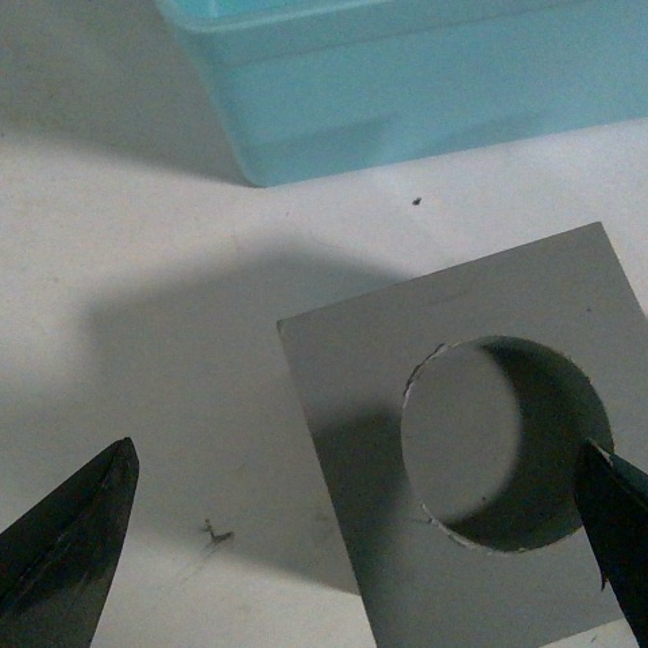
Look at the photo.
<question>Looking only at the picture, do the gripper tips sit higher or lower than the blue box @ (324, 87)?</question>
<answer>In the picture, the gripper tips appear lower than the blue box @ (324, 87).</answer>
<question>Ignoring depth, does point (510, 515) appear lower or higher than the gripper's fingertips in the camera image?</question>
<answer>Point (510, 515) is lower in the camera image.</answer>
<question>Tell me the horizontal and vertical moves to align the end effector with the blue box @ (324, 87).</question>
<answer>Roughly 0.000 metres to the left and 0.053 metres up.</answer>
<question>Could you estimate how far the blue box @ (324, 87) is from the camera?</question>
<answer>It's 0.160 metres away.</answer>
